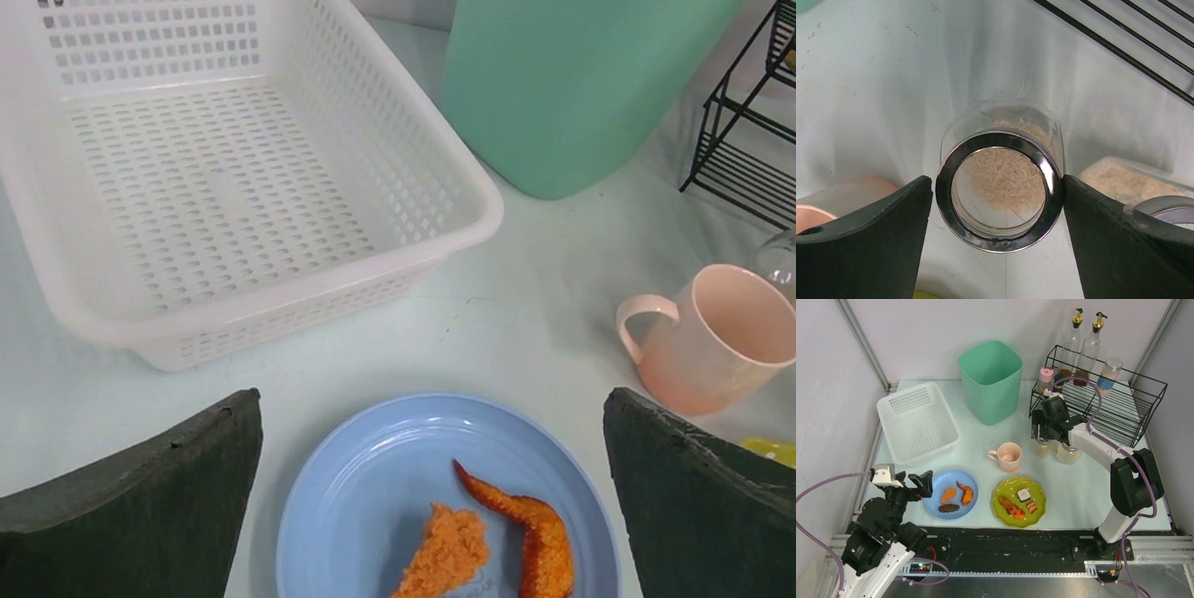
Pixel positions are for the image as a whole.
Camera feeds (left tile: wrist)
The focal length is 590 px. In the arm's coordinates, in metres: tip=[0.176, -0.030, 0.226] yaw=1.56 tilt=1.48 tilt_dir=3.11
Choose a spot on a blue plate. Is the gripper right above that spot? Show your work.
Blue plate: at (375, 494)
Going straight down, the gripper lands at: (346, 584)
Offset right in the picture ≈ 0.012 m
Offset up in the picture ≈ 0.052 m
Picture right, in the arm's axes = (cos(yaw), sin(yaw)) = (cos(1.56), sin(1.56)) = (0.011, 1.000)
Picture up, in the arm's axes = (-sin(yaw), cos(yaw)) = (-1.000, 0.011)
Move = offset right × picture right + offset up × picture up = 0.012 × (0.011, 1.000) + 0.052 × (-1.000, 0.011) = (-0.052, 0.013) m
New position = tip + move = (0.176, -0.030) + (-0.052, 0.013) = (0.124, -0.017) m
Length of the move = √((-0.052)² + 0.013²) = 0.054 m
Lined up (within 0.02 m)? 0.054 ≥ 0.02, so no
